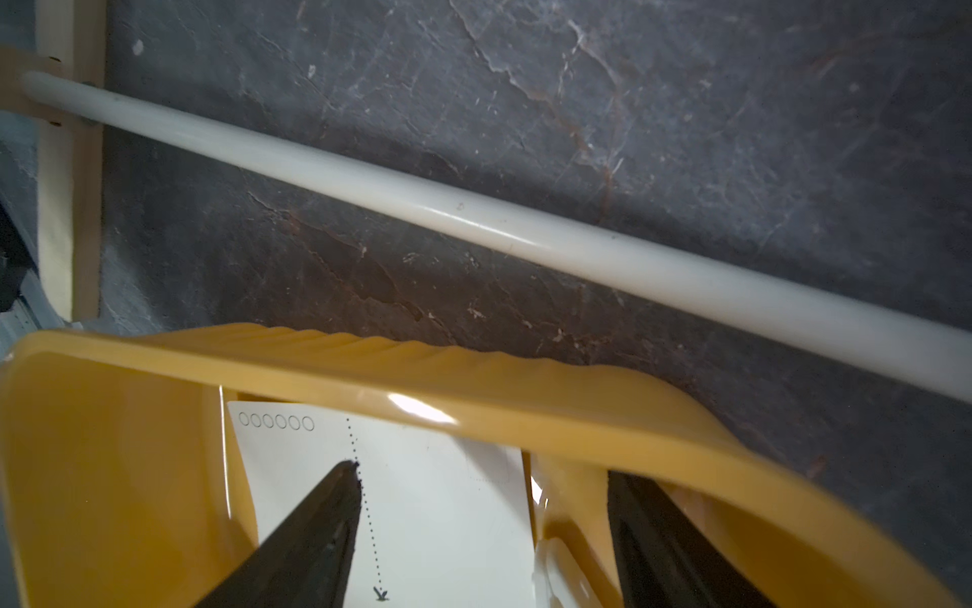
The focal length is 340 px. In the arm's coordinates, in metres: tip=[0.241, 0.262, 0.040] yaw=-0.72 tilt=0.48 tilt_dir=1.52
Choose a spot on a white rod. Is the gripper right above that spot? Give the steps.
White rod: pixel (717, 298)
Spot straight below the gripper: (502, 442)
Error right in the picture ≈ 0.056 m
Error up in the picture ≈ 0.052 m
Picture right, in the arm's axes = (cos(yaw), sin(yaw)) = (cos(-0.72), sin(-0.72)) = (0.752, -0.659)
Picture up, in the arm's axes = (-sin(yaw), cos(yaw)) = (0.659, 0.752)
Move = error right · picture right + error up · picture up = 0.056 · (0.752, -0.659) + 0.052 · (0.659, 0.752) = (0.076, 0.002) m
New position = tip + move = (0.241, 0.262) + (0.076, 0.002) = (0.317, 0.264) m
Length of the move = √(0.076² + 0.002²) = 0.076 m
Lined up (within 0.02 m)? 0.076 ≥ 0.02, so no
